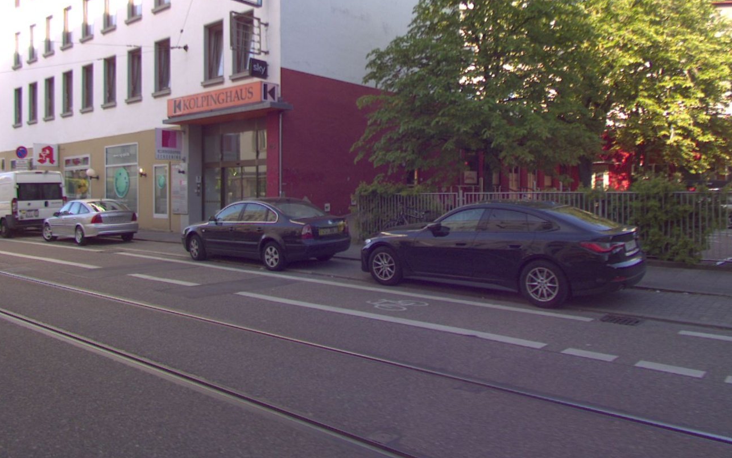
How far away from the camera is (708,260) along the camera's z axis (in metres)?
10.5

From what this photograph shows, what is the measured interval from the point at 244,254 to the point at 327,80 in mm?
8545

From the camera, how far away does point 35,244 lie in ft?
64.7

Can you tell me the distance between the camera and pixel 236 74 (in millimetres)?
18668

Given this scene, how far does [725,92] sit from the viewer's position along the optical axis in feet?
93.3

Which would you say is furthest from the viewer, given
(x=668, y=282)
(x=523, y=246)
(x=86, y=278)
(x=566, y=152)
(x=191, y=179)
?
(x=191, y=179)

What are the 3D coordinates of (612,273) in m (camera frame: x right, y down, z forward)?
(3.24, 0.55, 7.66)

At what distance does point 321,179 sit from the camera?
18.6 m

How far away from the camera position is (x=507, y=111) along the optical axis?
16.4 meters

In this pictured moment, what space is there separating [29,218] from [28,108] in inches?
455

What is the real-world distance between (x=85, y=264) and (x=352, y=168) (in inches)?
377

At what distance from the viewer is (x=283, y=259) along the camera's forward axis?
1153 cm

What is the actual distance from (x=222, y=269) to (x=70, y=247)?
28.6 feet

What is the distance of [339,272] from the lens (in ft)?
38.3

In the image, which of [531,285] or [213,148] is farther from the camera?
[213,148]

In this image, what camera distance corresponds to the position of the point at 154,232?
21.8m

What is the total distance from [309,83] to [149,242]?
7261 mm

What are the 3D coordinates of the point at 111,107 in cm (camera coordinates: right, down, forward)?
(-1089, -502, 2361)

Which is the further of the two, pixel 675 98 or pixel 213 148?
pixel 675 98

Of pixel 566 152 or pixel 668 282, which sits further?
pixel 566 152

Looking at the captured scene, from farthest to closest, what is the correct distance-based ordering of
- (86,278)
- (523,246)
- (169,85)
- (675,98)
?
(675,98) → (169,85) → (86,278) → (523,246)

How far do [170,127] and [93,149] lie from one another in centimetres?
647

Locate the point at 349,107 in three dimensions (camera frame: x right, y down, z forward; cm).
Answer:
(-60, -414, 1970)
